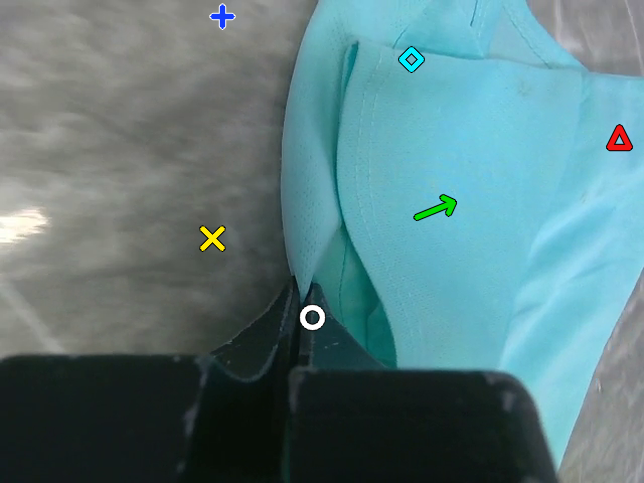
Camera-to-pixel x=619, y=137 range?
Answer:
22.8 centimetres
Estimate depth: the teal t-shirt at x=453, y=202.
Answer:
17.8 centimetres
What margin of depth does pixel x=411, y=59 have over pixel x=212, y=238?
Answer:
2.6 centimetres
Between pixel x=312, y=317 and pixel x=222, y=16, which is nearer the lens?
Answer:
Pixel x=312, y=317
